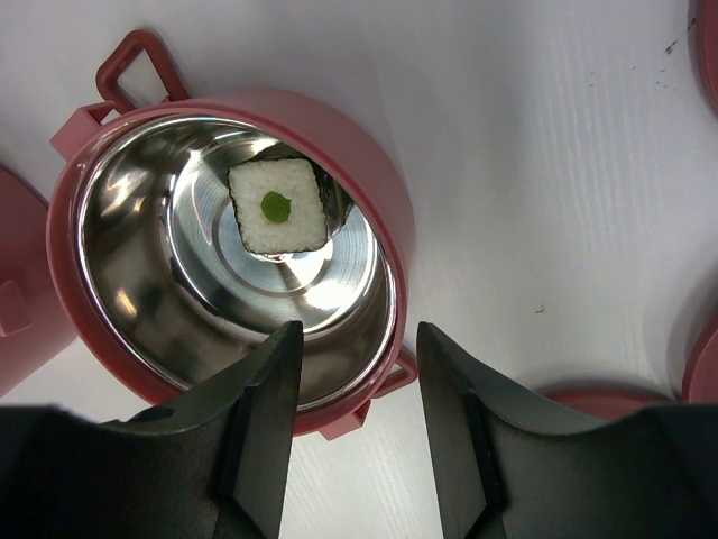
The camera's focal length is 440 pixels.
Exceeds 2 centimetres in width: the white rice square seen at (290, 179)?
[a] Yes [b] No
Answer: a
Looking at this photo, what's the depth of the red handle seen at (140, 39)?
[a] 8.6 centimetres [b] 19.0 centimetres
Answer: b
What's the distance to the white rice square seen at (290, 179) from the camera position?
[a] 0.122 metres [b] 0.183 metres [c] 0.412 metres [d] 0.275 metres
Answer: b
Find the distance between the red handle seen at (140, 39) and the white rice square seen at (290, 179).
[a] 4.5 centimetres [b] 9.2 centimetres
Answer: b
